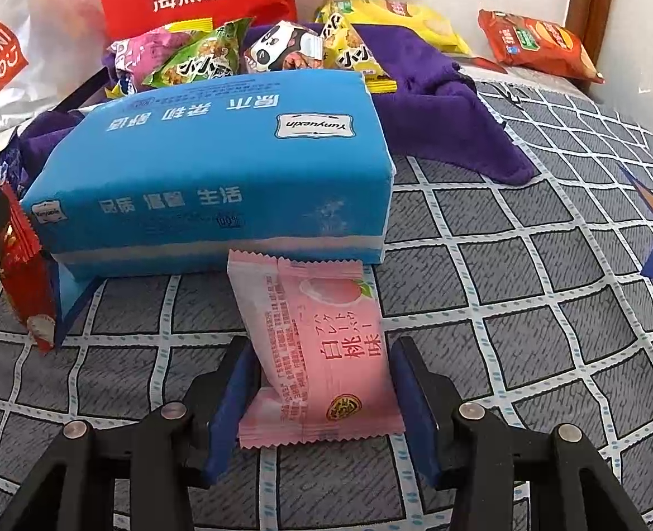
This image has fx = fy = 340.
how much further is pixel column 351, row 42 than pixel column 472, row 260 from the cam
74 mm.
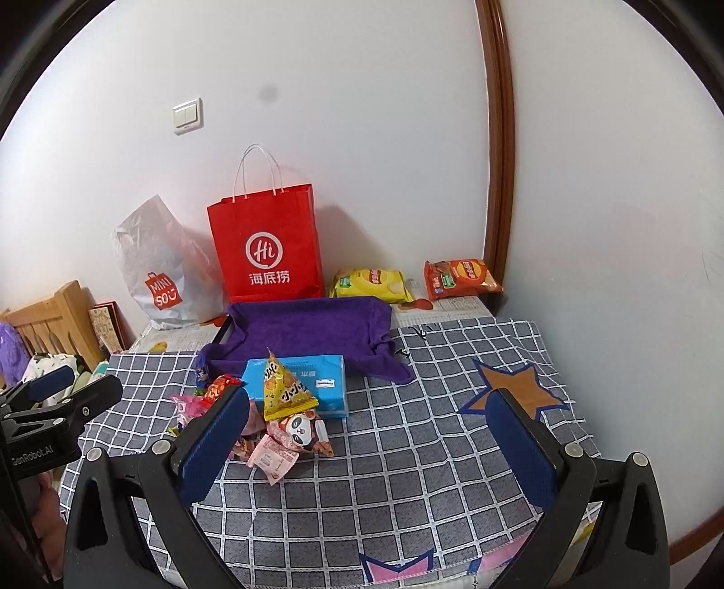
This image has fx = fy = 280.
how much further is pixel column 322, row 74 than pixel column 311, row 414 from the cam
155 mm.
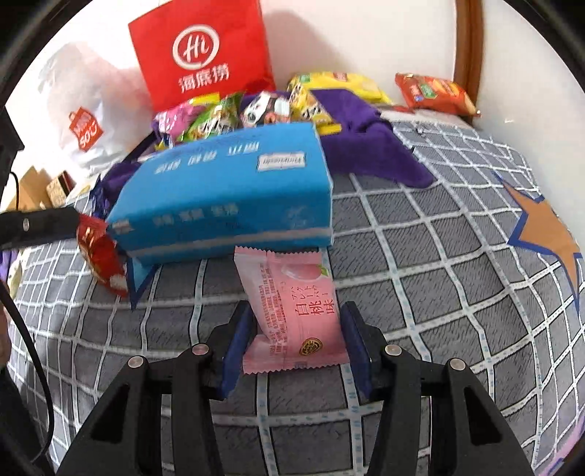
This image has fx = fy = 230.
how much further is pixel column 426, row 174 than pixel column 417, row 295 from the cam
56 mm.
